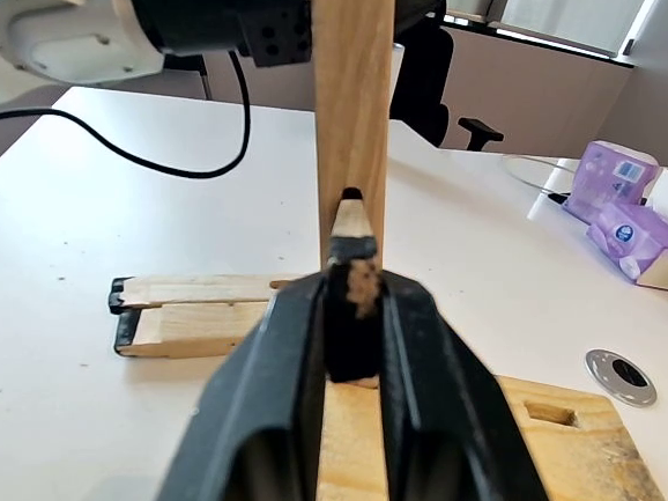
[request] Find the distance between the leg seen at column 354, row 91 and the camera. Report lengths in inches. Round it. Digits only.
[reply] 5
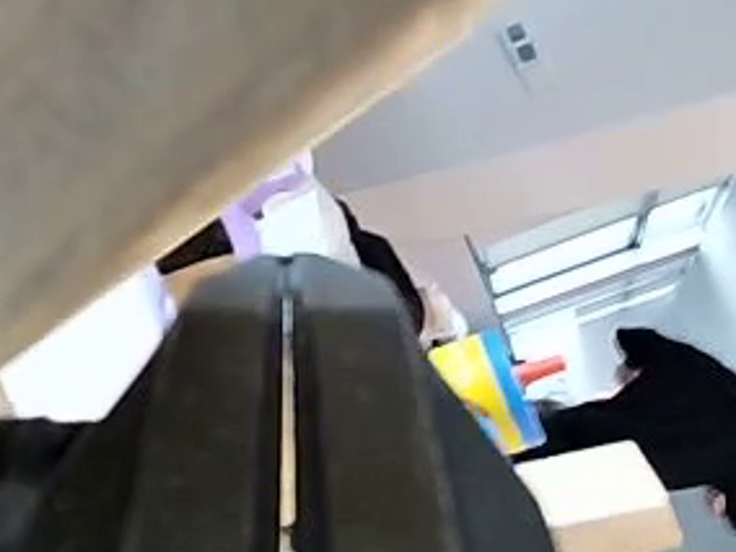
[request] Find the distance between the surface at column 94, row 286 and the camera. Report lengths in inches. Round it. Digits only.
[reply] 3
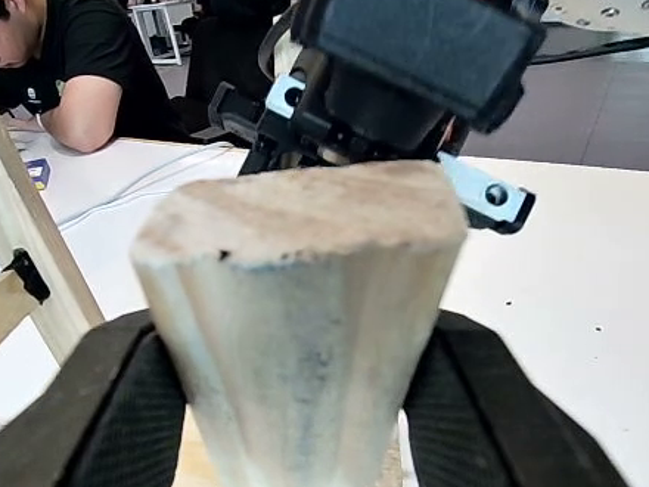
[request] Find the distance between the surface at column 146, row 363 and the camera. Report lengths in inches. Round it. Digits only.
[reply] 3
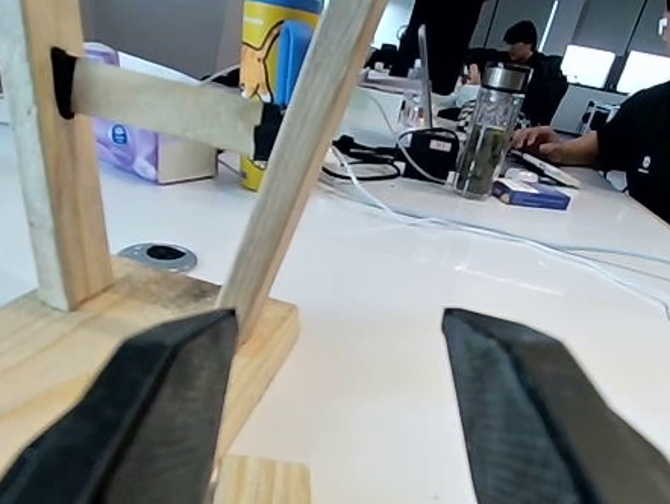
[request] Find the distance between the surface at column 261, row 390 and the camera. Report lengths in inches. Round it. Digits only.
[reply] 9
